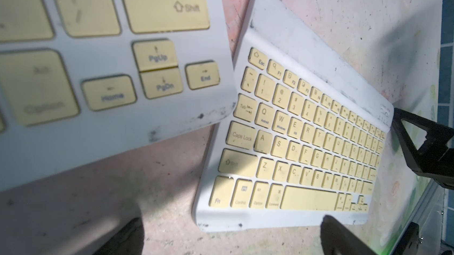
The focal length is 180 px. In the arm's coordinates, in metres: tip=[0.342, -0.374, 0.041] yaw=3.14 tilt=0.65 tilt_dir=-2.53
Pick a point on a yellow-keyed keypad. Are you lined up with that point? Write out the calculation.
Yellow-keyed keypad: at (31, 74)
Spot straight below the gripper: (213, 196)
Gap right in the image ≈ -0.069 m
Gap up in the image ≈ 0.067 m
Image right, in the arm's axes = (cos(yaw), sin(yaw)) = (cos(3.14), sin(3.14)) = (-1.000, 0.002)
Image up, in the arm's axes = (-sin(yaw), cos(yaw)) = (-0.002, -1.000)
Move = gap right × image right + gap up × image up = -0.069 × (-1.000, 0.002) + 0.067 × (-0.002, -1.000) = (0.069, -0.067) m
New position = tip + move = (0.342, -0.374) + (0.069, -0.067) = (0.411, -0.441) m
Length of the move = √(0.069² + (-0.067)²) = 0.096 m
Lined up (within 0.02 m)? 0.096 ≥ 0.02, so no
